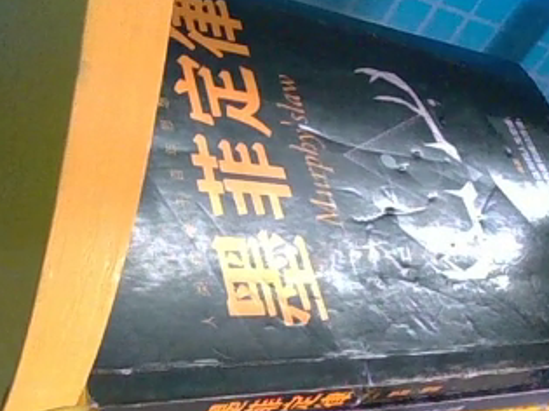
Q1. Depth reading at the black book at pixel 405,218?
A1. 7.9in

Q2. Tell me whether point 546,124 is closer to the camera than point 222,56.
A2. No

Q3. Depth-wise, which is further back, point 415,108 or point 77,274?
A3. Point 415,108

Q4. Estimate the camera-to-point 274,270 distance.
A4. 6.5in

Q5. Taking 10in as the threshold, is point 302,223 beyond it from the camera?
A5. No

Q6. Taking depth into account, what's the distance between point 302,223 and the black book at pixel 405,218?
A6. 1.5in

